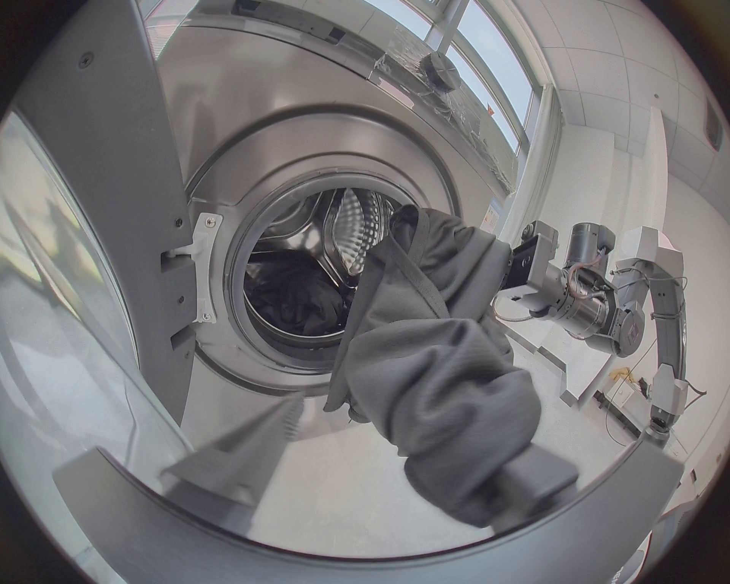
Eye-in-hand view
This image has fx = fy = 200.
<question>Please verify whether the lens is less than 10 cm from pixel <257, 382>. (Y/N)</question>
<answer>N</answer>
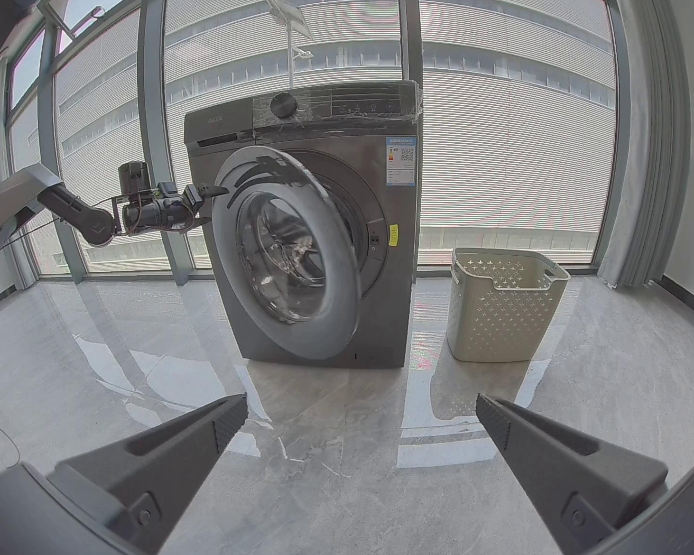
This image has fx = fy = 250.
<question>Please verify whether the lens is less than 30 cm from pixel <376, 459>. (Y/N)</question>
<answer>N</answer>
